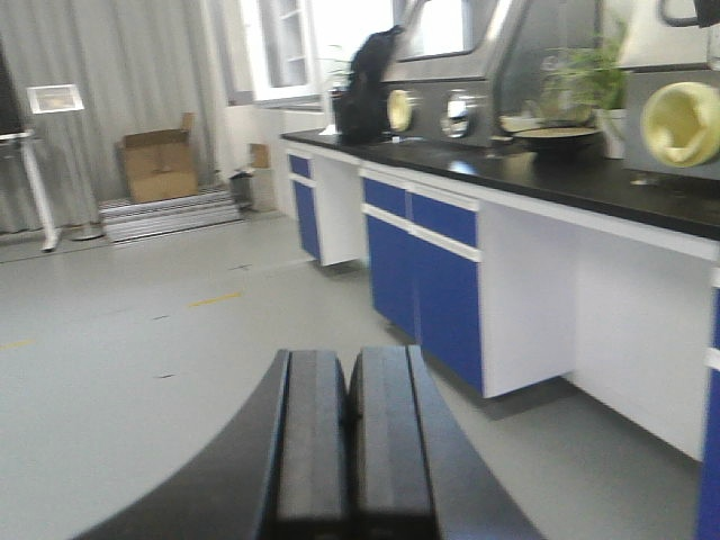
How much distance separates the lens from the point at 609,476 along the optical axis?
1.41 m

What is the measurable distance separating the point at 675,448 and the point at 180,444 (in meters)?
1.38

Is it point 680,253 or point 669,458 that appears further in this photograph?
point 669,458

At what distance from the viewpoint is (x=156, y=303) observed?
285.8cm

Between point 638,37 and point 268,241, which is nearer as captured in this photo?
point 638,37

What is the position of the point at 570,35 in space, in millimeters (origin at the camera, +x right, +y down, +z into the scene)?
(662, -623, 1661)

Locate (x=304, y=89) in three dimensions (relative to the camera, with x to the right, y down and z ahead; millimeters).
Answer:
(-243, -875, 3119)

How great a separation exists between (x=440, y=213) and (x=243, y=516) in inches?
63.52

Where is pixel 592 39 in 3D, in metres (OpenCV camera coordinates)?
(0.718, -0.604, 1.644)

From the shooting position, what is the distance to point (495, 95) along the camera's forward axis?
159.0 centimetres

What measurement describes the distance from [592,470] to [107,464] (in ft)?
4.39

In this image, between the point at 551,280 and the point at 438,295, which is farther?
the point at 438,295

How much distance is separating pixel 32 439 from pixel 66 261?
2.21 m

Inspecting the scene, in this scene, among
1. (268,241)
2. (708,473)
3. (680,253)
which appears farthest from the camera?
(268,241)

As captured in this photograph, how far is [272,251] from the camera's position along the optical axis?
3573mm

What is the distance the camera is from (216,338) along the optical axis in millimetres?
2386

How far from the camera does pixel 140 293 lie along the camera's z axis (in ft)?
9.89

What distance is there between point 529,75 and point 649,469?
1127 millimetres

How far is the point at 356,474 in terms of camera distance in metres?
0.09

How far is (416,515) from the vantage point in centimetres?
7.7

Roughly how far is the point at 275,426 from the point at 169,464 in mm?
1699

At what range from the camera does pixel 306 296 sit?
2.77 metres

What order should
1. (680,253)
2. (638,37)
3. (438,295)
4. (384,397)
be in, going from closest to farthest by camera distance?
(384,397) → (638,37) → (680,253) → (438,295)
